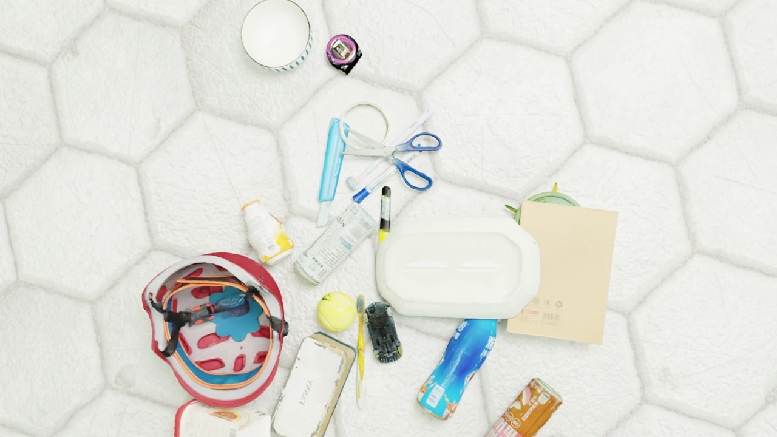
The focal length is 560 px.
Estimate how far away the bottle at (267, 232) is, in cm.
92.9
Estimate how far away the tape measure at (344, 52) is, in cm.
94.0
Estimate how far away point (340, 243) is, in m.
0.893
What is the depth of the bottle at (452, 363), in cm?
89.9
